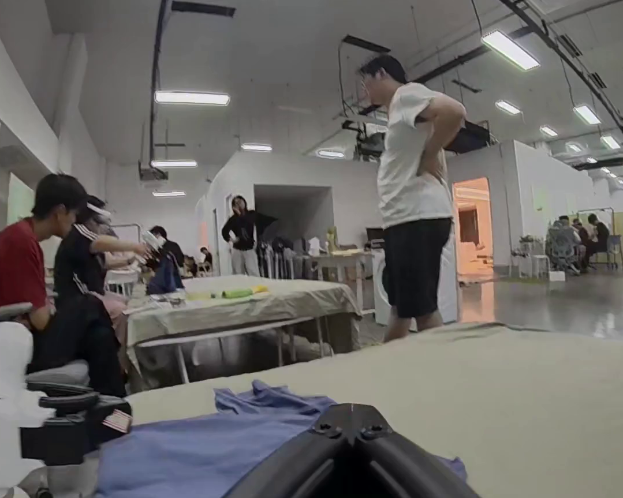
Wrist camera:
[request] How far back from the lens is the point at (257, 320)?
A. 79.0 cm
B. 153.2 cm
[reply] B
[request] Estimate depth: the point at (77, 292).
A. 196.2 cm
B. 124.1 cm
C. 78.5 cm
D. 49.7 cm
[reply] B
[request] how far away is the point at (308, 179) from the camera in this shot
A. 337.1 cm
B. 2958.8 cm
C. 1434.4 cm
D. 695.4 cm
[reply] D
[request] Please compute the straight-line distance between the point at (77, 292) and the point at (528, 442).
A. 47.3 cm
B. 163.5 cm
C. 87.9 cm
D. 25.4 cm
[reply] B
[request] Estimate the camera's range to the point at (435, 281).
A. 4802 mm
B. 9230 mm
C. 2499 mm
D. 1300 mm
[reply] D
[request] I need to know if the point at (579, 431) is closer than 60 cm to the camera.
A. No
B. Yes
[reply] B
